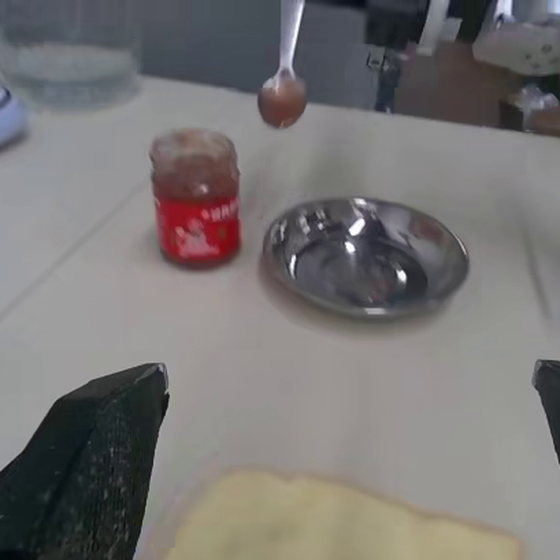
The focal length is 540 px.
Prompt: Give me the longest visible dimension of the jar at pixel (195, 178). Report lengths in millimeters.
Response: I make the jar at pixel (195, 178) about 88 mm.

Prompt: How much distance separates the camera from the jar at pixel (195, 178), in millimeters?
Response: Roughly 331 mm from the viewpoint.

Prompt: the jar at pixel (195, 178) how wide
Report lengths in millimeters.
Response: About 53 mm across.

